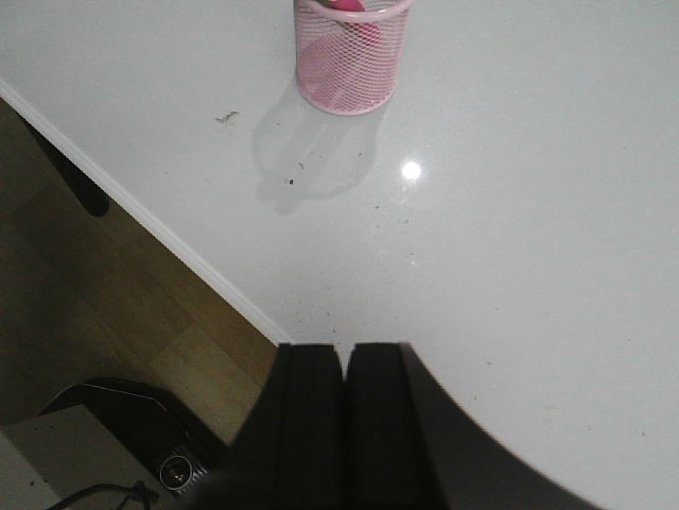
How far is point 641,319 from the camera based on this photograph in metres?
0.350

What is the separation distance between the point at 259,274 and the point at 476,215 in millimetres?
161

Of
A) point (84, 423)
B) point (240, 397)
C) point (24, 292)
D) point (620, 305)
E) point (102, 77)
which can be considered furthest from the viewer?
point (24, 292)

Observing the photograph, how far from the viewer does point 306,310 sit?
34.2 cm

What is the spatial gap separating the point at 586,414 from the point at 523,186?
16.2 cm

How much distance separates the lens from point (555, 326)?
345 mm

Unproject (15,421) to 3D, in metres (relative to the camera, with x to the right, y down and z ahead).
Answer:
(-0.639, 0.355, 1.050)

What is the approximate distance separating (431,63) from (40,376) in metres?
1.038

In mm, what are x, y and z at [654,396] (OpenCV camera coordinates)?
(199, 96, 329)

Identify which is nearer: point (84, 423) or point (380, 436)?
point (380, 436)

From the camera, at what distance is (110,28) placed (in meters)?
0.435

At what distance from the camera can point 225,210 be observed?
37.0 cm

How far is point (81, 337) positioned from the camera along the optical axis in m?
1.123

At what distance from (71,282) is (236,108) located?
94.0 centimetres

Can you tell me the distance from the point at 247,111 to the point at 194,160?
0.193 ft

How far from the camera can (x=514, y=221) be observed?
377 mm

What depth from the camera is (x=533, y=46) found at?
0.447 meters

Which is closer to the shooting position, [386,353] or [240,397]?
[386,353]

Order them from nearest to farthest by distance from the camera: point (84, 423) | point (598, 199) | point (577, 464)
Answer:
point (577, 464) → point (598, 199) → point (84, 423)

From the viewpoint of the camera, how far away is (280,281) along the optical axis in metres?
0.350

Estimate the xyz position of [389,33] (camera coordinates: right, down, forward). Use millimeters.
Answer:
(36, -138, 347)

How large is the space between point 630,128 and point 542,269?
0.150 meters

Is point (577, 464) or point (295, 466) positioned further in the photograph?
point (577, 464)
